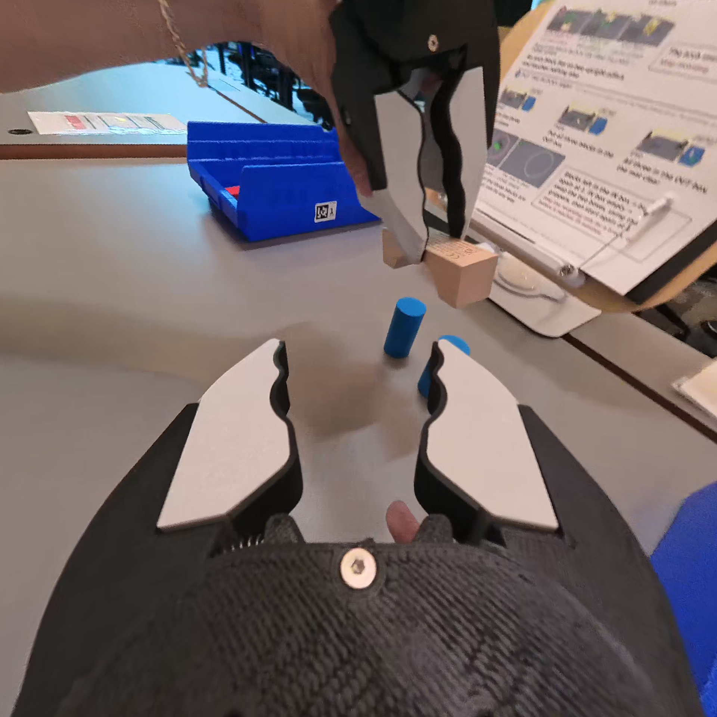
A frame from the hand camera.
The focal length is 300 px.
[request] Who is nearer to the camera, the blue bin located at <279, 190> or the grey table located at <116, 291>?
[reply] The grey table
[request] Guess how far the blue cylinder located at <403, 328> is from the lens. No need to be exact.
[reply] 30 cm
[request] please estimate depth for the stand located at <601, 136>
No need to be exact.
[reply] 30 cm
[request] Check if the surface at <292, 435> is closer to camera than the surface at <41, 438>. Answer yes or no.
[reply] Yes
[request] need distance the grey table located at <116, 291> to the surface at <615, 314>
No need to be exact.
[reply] 68 cm
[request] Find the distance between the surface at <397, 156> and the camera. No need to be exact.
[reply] 16 cm
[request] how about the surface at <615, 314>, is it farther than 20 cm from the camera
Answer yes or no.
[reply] Yes
